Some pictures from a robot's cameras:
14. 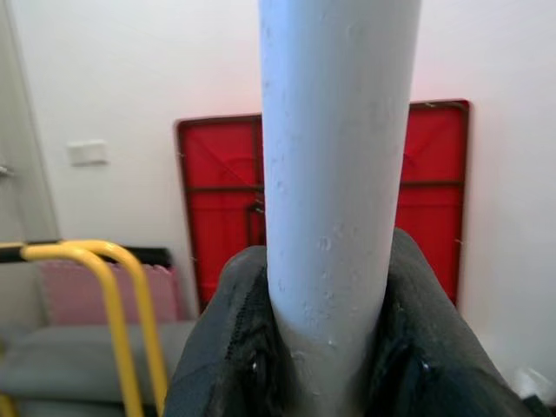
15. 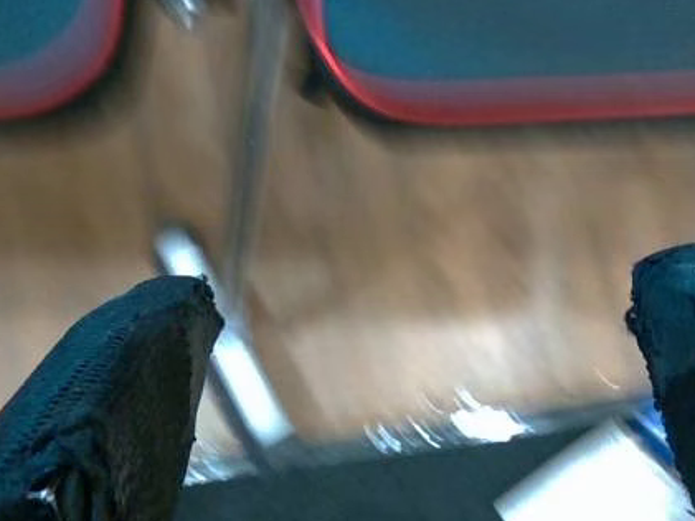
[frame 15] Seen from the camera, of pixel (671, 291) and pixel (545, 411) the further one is pixel (545, 411).
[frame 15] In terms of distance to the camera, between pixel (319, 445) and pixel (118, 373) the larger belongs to pixel (319, 445).
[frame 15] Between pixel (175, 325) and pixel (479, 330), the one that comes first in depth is pixel (175, 325).
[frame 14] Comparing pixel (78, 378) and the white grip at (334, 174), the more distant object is pixel (78, 378).
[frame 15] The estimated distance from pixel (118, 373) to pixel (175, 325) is 14 mm.
